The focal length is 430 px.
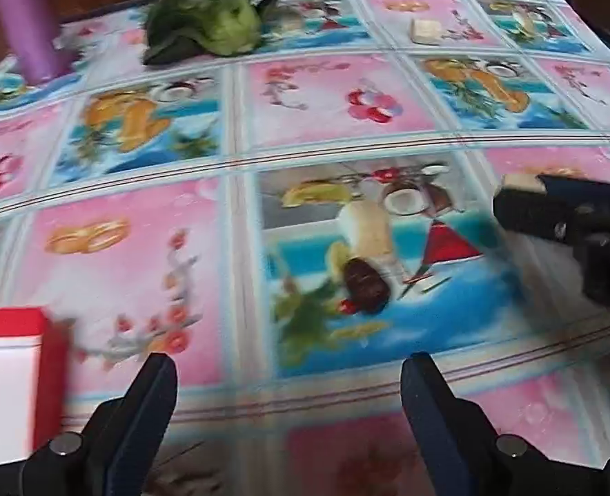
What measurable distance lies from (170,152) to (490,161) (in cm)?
20.4

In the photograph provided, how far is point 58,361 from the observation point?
0.516 ft

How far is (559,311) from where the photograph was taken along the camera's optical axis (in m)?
0.178

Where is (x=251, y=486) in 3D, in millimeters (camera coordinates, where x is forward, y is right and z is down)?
(136, -19, 87)

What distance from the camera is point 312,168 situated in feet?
0.799

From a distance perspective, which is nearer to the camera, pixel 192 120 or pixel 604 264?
pixel 604 264

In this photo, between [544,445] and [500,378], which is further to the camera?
[500,378]

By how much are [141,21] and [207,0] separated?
200mm

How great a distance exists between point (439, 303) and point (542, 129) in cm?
18.4

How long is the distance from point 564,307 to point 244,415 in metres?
0.157

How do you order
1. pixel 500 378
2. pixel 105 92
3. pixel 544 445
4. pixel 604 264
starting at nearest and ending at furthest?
pixel 604 264, pixel 544 445, pixel 500 378, pixel 105 92

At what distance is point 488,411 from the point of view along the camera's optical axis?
0.494 feet

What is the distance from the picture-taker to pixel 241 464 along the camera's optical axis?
0.466 ft

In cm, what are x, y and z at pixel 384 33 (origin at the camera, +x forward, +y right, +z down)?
(37.9, 8.0, -21.2)

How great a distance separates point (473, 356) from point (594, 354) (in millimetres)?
65

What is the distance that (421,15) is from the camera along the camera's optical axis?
409 mm

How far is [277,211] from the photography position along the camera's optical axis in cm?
22.4

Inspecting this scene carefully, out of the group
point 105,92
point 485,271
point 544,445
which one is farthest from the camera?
point 105,92

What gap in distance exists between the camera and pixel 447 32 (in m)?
0.386

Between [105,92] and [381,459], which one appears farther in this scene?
[105,92]

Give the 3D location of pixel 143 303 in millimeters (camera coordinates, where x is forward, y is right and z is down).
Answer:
(189, -76, 26)

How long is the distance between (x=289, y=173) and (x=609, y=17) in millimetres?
1623

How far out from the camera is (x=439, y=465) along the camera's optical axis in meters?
0.078
